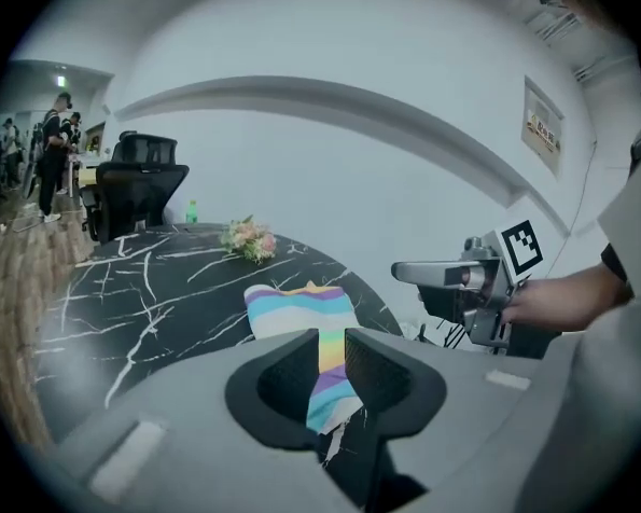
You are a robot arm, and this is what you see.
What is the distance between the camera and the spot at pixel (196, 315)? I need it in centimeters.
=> about 23.6 cm
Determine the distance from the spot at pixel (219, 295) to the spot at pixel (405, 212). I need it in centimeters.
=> about 89.0 cm
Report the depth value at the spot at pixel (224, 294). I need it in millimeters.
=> about 304 mm
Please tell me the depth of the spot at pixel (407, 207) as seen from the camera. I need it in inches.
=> about 31.0 in
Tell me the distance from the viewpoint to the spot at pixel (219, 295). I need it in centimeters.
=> about 29.5 cm
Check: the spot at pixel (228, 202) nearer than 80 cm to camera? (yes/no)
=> no
